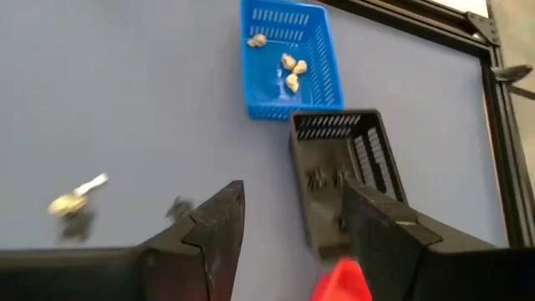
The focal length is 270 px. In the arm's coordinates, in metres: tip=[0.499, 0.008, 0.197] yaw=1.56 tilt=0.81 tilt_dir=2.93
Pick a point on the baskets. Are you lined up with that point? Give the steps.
Baskets: at (287, 58)
Spot straight below the gripper: (237, 245)
Offset right in the image ≈ 0.055 m
Offset up in the image ≈ 0.245 m
Image right, in the arm's axes = (cos(yaw), sin(yaw)) = (cos(1.56), sin(1.56)) = (0.011, 1.000)
Image up, in the arm's axes = (-sin(yaw), cos(yaw)) = (-1.000, 0.011)
Move = offset right × image right + offset up × image up = 0.055 × (0.011, 1.000) + 0.245 × (-1.000, 0.011) = (-0.244, 0.058) m
Target = tip + move = (0.499, 0.008) + (-0.244, 0.058) = (0.255, 0.066) m
Length of the move = √((-0.244)² + 0.058²) = 0.251 m
Lined up (within 0.02 m)? 0.251 ≥ 0.02, so no
